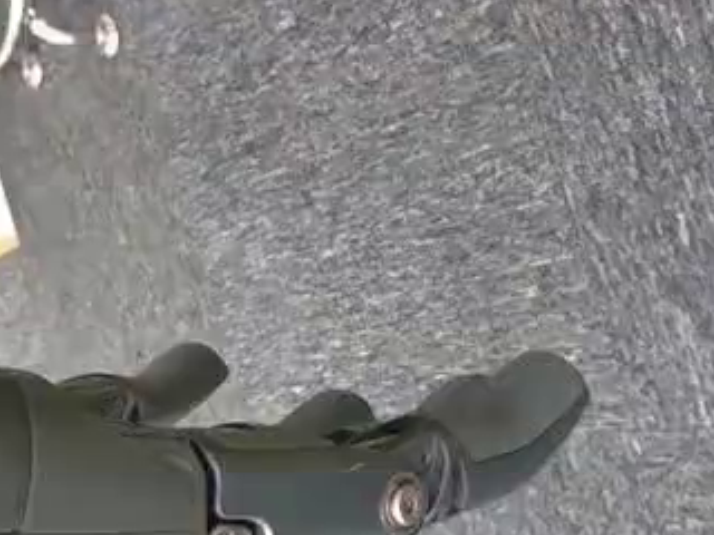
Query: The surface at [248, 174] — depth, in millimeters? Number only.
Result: 938
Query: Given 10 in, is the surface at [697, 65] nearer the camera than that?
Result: no
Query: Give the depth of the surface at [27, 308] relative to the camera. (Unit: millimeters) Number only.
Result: 1337
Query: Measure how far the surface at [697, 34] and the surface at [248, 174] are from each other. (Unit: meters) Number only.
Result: 0.466
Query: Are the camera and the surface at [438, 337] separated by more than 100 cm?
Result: no
